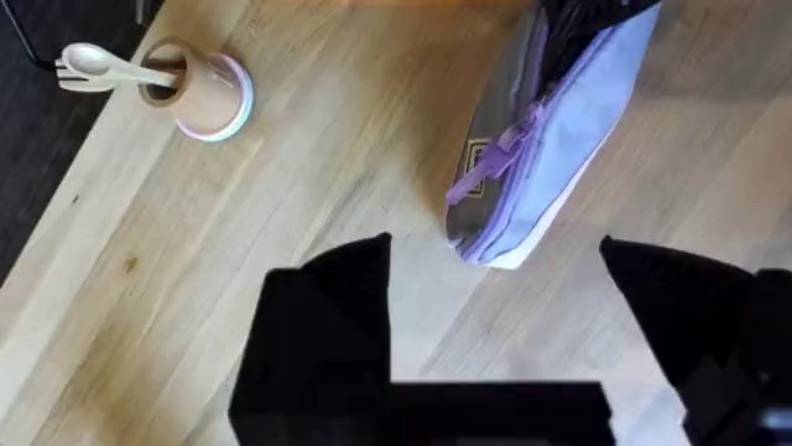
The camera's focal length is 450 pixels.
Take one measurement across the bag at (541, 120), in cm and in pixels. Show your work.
True span ~ 8.3 cm
Opposite edges: (485, 92), (598, 149)
Span in the image = sqrt((598 - 485)**2 + (149 - 92)**2) = 127 px
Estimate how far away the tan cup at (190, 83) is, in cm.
36.4
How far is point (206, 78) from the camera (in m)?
0.361
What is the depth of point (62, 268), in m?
0.460
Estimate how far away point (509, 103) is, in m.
0.275
